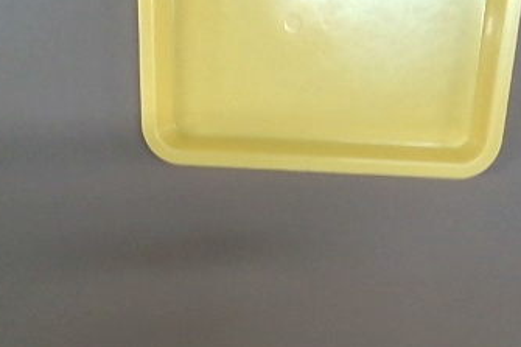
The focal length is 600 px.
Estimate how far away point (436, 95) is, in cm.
56.2
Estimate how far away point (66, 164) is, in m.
0.609
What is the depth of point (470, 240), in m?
0.600
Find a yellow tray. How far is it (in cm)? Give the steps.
Location: (153, 19)
Opposite edges: (139, 11), (520, 19)
Size in pixels = sqrt((520 - 139)**2 + (19 - 11)**2) = 381 px
Physical size ~ 33.3 cm
Depth = focal length * physical size / size in pixels = 600 * 33.3 / 381 = 52.4 cm
